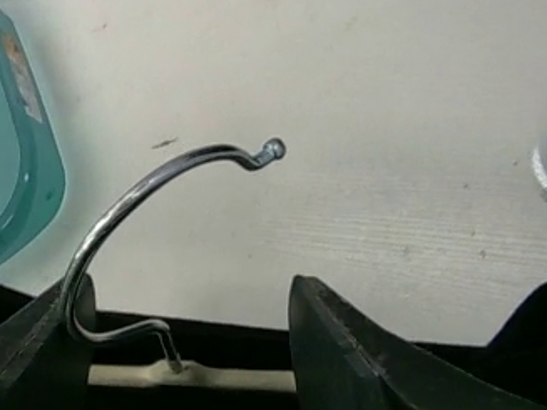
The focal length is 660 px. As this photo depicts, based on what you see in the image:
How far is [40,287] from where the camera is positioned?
2.137ft

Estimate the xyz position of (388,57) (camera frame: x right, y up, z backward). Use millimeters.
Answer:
(92, 119, -545)

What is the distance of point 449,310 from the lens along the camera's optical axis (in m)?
0.485

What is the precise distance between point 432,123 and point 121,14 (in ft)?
1.168

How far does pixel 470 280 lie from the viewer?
483mm

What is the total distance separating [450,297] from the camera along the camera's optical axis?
1.595ft

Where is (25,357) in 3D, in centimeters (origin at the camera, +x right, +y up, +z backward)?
(-3.6, -2.2, -9.1)

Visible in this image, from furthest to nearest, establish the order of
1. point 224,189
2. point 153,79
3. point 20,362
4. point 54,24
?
point 54,24 → point 153,79 → point 224,189 → point 20,362

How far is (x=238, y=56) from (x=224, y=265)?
194mm

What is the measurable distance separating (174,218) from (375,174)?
7.37 inches

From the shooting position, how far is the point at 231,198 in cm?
57.9

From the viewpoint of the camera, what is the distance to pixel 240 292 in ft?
1.827

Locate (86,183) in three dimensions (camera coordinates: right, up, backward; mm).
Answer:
(-191, 22, -655)

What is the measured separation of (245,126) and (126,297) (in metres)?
0.192

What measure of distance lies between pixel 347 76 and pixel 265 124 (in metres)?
0.081

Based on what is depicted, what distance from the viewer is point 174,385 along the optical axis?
0.172 meters

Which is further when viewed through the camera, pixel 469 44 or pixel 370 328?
pixel 469 44

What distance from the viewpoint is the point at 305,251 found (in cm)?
54.0

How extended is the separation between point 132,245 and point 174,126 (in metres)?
0.120

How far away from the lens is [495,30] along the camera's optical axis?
20.19 inches

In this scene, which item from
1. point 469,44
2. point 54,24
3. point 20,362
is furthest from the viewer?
point 54,24

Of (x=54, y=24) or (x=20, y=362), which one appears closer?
(x=20, y=362)
